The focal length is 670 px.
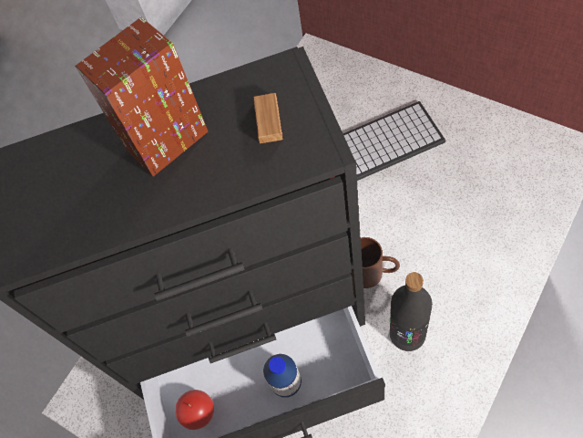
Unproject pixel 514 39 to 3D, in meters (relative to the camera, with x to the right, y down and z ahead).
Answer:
(0.479, -0.385, 1.445)

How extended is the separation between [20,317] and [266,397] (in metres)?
1.35

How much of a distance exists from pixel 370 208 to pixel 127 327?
2.327 feet

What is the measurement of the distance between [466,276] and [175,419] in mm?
681

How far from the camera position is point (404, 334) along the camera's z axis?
1.30 metres

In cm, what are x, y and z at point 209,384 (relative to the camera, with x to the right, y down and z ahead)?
(-17.0, 34.1, 138.8)

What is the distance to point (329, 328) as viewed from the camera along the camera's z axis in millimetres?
1412

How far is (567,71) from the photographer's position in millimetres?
1443

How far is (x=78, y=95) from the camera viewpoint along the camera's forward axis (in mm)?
2795

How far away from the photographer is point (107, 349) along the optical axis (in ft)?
3.50

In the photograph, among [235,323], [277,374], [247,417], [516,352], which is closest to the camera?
[235,323]

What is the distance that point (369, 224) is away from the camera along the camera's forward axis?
5.031 ft

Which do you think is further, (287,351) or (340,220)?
(287,351)

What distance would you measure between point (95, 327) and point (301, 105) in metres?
0.44

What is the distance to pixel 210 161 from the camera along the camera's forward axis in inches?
34.50

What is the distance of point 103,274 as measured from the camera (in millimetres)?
858

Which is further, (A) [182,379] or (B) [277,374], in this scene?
(A) [182,379]
